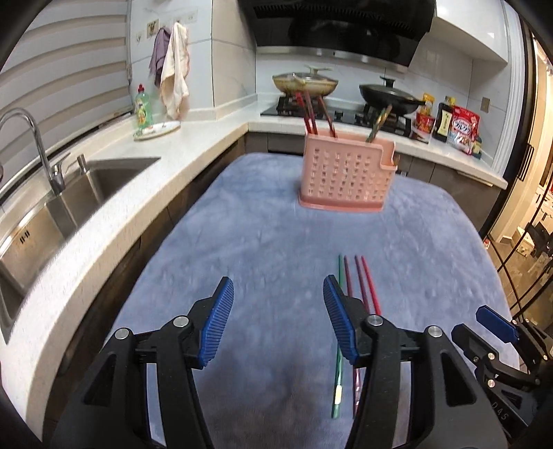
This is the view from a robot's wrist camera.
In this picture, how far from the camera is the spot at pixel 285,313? The depth is 25.1 cm.
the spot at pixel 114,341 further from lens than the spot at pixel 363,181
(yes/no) No
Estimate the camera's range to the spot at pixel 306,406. The depth is 16.1 cm.
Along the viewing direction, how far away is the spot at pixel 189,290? 26.7 cm, roughly.
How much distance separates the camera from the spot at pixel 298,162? Its depth is about 58.3 cm.
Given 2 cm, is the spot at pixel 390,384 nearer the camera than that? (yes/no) No
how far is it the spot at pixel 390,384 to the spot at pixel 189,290 I get 27.6 cm.
